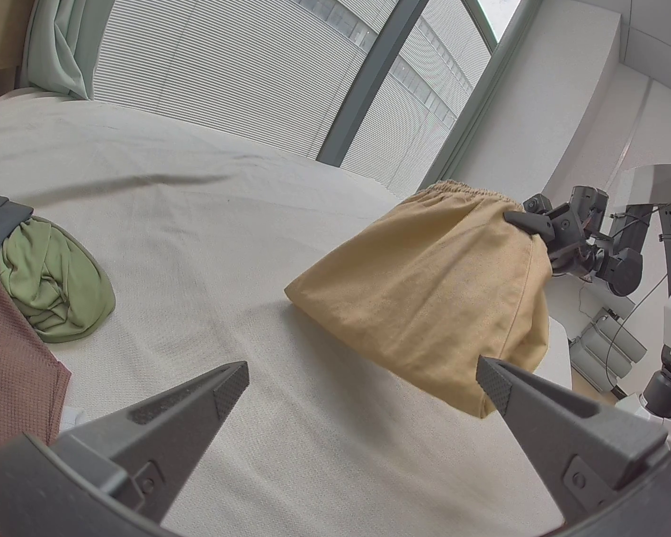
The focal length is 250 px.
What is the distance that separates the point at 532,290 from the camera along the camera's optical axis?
0.518ft

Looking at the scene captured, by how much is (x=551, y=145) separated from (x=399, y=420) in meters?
2.160

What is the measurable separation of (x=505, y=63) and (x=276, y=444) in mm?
2581

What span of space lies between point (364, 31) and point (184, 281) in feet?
5.012

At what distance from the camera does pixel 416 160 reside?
1.774 m

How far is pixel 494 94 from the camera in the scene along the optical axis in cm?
146.9

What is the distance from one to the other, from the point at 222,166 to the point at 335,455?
0.648 metres

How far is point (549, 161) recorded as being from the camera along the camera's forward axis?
52.28 inches

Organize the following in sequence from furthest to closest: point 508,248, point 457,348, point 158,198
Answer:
point 158,198
point 508,248
point 457,348

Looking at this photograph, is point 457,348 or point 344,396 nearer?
point 457,348

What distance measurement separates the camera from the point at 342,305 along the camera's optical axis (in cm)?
24.4

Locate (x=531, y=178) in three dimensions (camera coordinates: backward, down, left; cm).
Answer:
(-144.7, -66.2, -149.0)

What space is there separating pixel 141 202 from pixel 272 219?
237 millimetres

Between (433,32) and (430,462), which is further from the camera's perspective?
(433,32)

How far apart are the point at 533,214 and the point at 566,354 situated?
2.512 ft

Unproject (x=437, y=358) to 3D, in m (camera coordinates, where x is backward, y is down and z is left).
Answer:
(-0.167, 0.067, -0.074)

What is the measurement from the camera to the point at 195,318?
0.774ft

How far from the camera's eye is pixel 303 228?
508 mm

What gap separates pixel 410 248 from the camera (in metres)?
0.247

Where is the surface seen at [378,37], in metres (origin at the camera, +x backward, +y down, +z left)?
(-1.041, -1.333, -0.224)

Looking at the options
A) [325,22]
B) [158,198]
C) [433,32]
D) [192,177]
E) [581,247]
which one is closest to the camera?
[581,247]

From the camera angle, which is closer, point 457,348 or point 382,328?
point 457,348

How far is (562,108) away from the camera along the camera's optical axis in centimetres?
115.7
